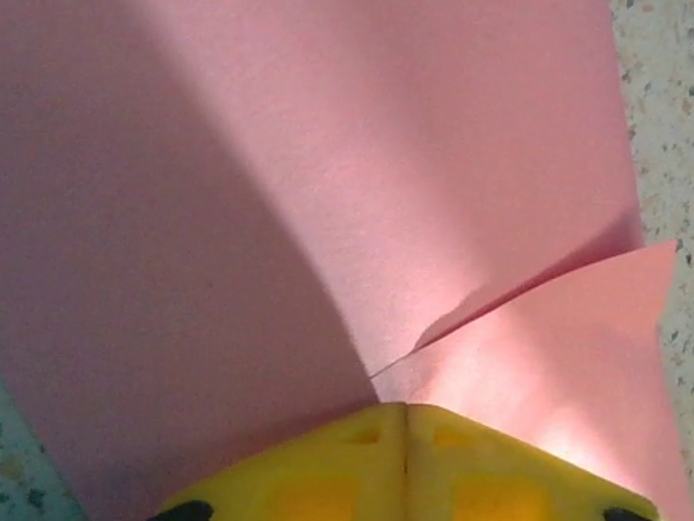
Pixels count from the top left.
Find the depth of the folded pink paper at [284, 100].
A) 7.7 centimetres
B) 4.9 centimetres
Answer: A
Estimate the camera's range to the spot at [300, 165].
A) 8.0 centimetres
B) 2.8 centimetres
C) 4.7 centimetres
Answer: A
Which object, the spot at [415, 220] or the spot at [576, 372], has more distance to the camera?
A) the spot at [576, 372]
B) the spot at [415, 220]
Answer: A
What's the camera depth reading for the spot at [145, 436]?
A) 3.9 centimetres
B) 7.8 centimetres
Answer: B
